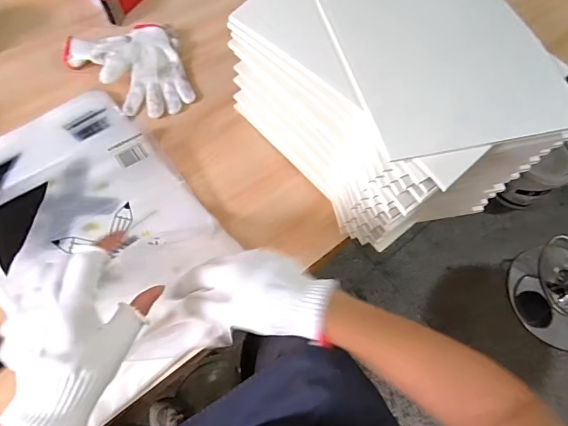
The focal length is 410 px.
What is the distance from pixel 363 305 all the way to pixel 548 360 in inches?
54.45

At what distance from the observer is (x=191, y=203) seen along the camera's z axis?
2.136 feet

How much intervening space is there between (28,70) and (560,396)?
1809 mm

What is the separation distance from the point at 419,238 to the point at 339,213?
3.476 feet

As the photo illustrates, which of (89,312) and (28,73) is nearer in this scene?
(89,312)

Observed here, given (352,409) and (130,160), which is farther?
(130,160)

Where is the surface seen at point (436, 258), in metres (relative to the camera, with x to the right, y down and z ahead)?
(0.604, 0.185, 1.568)

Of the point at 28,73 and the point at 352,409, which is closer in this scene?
the point at 352,409

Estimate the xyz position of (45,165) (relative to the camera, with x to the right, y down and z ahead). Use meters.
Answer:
(-0.380, -0.074, 0.678)

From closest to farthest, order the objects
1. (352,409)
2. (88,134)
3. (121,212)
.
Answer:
(352,409) < (121,212) < (88,134)

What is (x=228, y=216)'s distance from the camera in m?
0.660

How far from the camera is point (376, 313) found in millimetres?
375

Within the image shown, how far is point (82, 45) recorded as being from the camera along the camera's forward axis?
78.8 centimetres

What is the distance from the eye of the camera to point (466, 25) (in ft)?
1.876

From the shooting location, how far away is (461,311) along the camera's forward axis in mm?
1500

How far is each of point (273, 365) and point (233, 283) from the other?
30.3cm

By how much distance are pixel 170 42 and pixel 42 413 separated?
0.694m

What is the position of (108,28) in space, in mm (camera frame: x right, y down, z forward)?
(-345, -365, 839)

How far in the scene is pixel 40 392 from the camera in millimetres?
310

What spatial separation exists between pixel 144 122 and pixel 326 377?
522 mm

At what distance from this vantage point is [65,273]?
12.97 inches

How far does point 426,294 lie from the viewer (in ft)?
5.040

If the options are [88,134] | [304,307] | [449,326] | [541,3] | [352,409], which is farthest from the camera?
[449,326]
